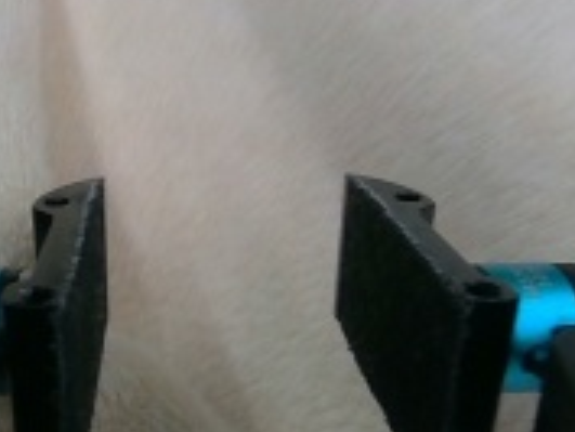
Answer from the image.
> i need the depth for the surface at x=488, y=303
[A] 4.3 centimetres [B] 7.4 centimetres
[B]
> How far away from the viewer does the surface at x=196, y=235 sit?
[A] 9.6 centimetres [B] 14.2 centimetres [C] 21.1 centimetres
[B]
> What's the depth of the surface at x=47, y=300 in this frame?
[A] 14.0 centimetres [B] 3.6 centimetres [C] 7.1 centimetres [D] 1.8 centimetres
[C]
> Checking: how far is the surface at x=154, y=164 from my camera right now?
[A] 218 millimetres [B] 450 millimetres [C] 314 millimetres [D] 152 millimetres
[D]
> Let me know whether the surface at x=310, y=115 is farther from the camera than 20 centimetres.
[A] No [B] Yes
[A]
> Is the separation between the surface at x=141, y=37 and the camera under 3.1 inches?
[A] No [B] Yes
[A]
